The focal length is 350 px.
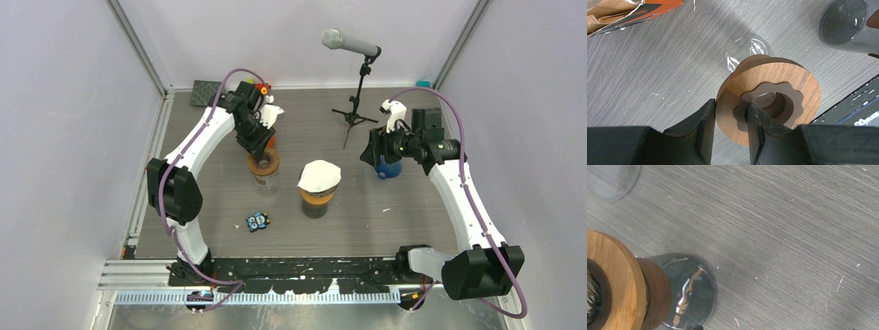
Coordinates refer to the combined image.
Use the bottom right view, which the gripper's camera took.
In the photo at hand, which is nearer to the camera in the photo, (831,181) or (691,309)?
(831,181)

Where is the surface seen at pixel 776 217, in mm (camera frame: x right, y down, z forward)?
(46, -30, 362)

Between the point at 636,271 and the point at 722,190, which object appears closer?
the point at 636,271

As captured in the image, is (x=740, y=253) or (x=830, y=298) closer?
(x=830, y=298)

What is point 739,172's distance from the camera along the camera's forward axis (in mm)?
384

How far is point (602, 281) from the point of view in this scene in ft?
0.845

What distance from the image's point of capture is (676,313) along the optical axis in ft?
1.277

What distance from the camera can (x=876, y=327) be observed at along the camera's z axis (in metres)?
0.310

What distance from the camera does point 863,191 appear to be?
33.0 centimetres

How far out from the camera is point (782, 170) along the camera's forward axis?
1.198 ft

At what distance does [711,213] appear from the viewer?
0.392 meters

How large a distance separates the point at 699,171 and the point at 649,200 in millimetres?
69

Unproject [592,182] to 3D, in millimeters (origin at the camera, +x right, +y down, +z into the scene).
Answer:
(-166, -76, 459)

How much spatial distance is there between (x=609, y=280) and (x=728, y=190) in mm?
175

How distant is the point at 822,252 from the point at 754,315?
9.5 centimetres

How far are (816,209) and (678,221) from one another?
0.505ft

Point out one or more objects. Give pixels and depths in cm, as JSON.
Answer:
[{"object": "wooden collar", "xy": [607, 298], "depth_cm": 25.5}]

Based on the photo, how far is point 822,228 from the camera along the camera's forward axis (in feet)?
1.123
